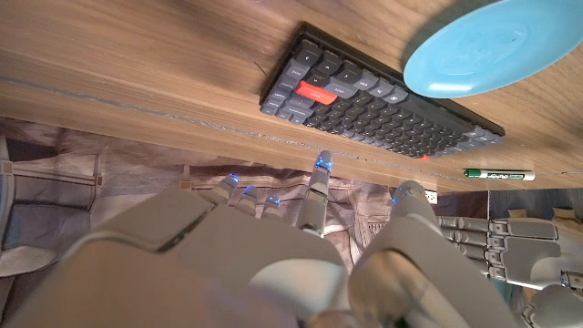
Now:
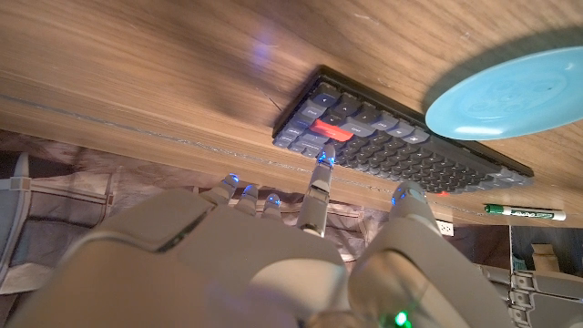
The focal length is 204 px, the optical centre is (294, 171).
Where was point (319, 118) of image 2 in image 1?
[303, 80]
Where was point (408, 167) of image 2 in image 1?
[390, 130]
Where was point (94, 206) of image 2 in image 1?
[83, 188]
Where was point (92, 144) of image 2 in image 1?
[73, 124]
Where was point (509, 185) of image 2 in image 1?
[483, 144]
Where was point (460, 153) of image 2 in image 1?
[437, 112]
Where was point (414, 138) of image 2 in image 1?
[393, 98]
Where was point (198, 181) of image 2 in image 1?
[188, 160]
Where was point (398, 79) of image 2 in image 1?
[377, 35]
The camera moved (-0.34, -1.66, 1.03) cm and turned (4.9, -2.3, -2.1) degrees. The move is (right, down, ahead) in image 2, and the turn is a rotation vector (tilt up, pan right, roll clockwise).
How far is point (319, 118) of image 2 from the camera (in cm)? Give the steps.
In image 1: (303, 80)
Lens distortion: small, but non-square pixels can throw off triangulation
Depth by eye ~ 17.3 cm
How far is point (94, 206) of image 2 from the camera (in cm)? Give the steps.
In image 1: (83, 188)
Lens distortion: small
Corrected for the turn = (83, 188) rotated by (-4.9, 2.3, 2.1) degrees = (97, 197)
Disparity in y = 197 - 206 = -9 px, too small to triangulate
Depth by eye ~ 47.2 cm
